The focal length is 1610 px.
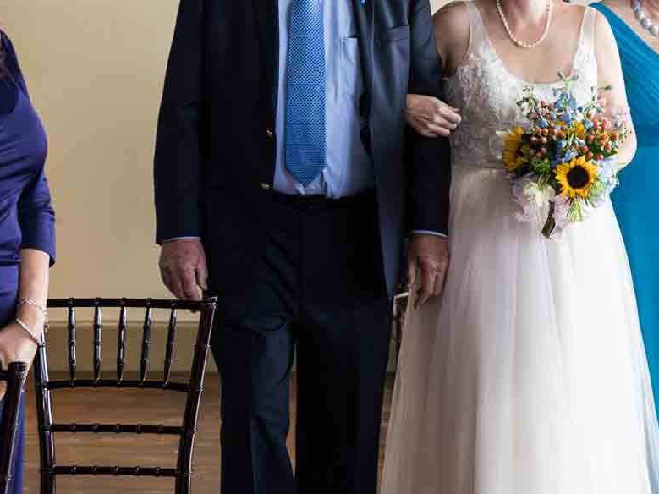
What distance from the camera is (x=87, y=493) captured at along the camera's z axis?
574cm

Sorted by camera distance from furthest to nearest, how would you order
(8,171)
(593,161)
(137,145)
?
(137,145), (593,161), (8,171)

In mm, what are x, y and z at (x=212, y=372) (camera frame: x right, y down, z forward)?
(-552, 599, 7860)

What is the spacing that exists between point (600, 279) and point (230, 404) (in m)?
0.93

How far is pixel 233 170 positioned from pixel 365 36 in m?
0.44

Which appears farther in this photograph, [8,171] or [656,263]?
[656,263]

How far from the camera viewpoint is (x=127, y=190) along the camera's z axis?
25.6 ft

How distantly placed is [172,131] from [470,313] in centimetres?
82

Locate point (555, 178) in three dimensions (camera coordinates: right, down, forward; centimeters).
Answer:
(52, -16, 373)

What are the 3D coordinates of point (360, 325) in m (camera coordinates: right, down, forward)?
(0.07, 0.18, 3.77)

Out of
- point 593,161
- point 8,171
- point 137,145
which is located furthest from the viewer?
point 137,145

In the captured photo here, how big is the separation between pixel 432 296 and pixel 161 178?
2.32 ft

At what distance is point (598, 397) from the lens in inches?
151

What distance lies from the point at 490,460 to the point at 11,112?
1402 millimetres

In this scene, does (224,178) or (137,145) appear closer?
(224,178)

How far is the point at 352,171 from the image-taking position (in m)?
3.76

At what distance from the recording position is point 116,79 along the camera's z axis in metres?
7.76

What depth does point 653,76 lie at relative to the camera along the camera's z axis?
421 cm

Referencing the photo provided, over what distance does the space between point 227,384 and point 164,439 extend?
107 inches

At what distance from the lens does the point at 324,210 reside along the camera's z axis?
3.76 metres

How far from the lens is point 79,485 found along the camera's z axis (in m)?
5.88

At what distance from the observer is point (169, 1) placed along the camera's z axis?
7687 mm

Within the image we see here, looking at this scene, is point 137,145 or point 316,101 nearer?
point 316,101
